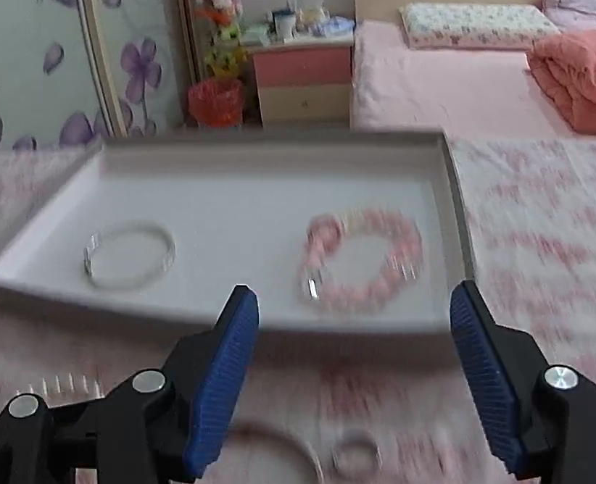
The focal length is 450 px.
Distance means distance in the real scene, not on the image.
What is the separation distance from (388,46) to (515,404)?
1.792 m

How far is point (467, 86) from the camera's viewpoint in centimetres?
128.0

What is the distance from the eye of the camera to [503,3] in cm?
175.9

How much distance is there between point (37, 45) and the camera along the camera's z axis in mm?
1108

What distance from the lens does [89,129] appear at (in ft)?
4.735

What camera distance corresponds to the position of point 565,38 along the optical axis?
1046mm

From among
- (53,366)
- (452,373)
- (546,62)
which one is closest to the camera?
(452,373)

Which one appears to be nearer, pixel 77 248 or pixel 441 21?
pixel 77 248

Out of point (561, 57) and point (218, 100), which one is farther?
point (218, 100)

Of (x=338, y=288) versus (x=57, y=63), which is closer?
(x=338, y=288)

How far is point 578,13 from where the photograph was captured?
157.0cm

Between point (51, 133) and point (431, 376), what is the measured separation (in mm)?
1393

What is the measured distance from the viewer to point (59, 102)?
1263 mm

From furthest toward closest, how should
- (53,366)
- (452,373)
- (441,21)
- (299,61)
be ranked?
(299,61)
(441,21)
(53,366)
(452,373)

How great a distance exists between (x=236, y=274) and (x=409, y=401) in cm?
13.6

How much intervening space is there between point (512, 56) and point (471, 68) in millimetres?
244

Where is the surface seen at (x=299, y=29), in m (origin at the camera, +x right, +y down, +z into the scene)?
(-0.009, -0.968, 1.889)

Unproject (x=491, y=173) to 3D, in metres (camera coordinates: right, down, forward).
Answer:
(0.160, -0.055, 0.345)

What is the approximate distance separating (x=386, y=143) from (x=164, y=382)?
31.2 centimetres

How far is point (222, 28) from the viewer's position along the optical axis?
1945 mm

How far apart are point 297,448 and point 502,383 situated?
0.443ft

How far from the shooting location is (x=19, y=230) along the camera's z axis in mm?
309

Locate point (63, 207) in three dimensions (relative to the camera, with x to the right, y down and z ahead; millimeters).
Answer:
(-210, -24, 360)
